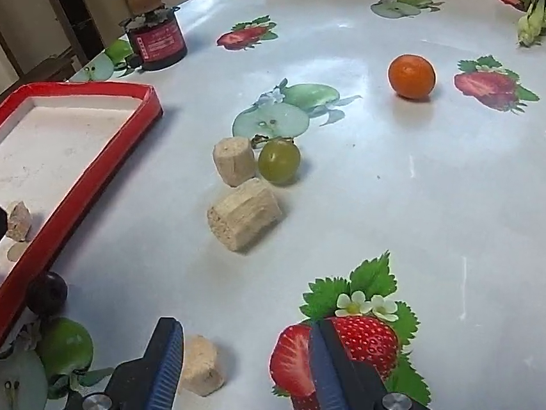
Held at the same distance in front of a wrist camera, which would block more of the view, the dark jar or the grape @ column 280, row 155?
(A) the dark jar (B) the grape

A

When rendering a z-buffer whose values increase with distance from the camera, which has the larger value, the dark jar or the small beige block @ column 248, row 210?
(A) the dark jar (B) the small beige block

A

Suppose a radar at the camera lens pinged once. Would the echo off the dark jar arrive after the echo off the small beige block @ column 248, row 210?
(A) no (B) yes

B

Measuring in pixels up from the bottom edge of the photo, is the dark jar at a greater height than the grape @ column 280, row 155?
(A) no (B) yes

B

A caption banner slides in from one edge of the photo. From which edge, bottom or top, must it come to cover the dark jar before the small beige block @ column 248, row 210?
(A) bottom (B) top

B

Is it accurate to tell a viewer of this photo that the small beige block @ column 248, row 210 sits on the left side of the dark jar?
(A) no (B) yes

A

